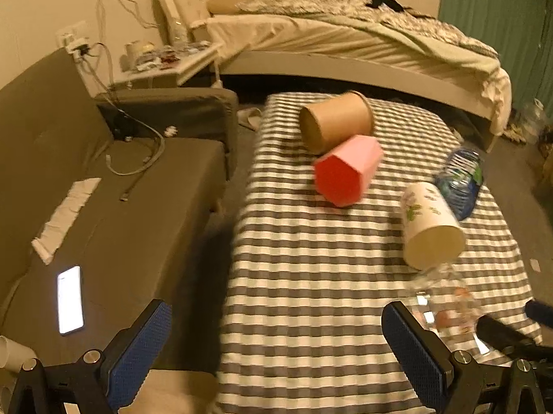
Q: Rebuilding this photo as paper cutout layers, should the pink faceted cup at <346, 172> be placed behind the lit phone?
A: No
Q: To remove the lit phone from the shot by discarding one half, left or right, which half goes?
A: Left
Q: Suppose the brown paper cup at <336, 122> is pushed on its right side, camera view. Does it slide toward the white printed cup at <431, 226>?
A: No
Q: Is pulling the brown paper cup at <336, 122> to the right in the photo a way to move it away from the lit phone?
A: Yes
Q: Using a camera frame where z increases straight out from the lens, is the z value of the lit phone larger than that of the pink faceted cup at <346, 172>?
A: Yes
Q: Sliding a ruler held flat across the picture from its bottom edge upward, which of the lit phone or the brown paper cup at <336, 122> does the ruler reach first?
A: The lit phone
